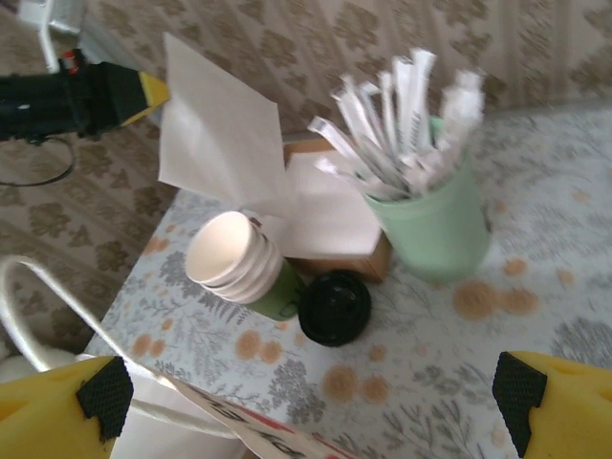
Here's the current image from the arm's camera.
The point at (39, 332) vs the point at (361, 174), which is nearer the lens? The point at (361, 174).
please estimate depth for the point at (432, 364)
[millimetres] Approximately 383 mm.
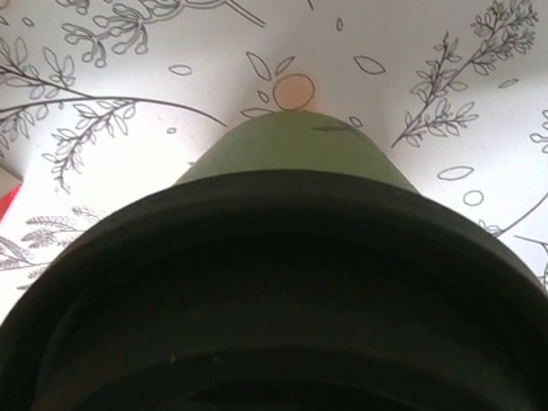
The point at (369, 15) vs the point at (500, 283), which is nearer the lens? The point at (500, 283).
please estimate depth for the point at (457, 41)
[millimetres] Approximately 151 mm.
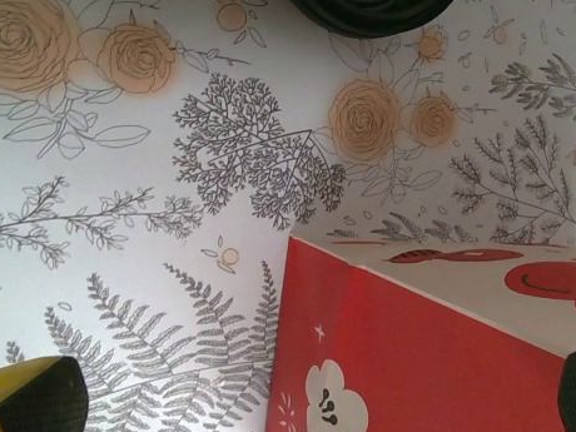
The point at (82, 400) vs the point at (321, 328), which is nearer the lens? The point at (82, 400).
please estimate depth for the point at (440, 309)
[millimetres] Approximately 139 mm.
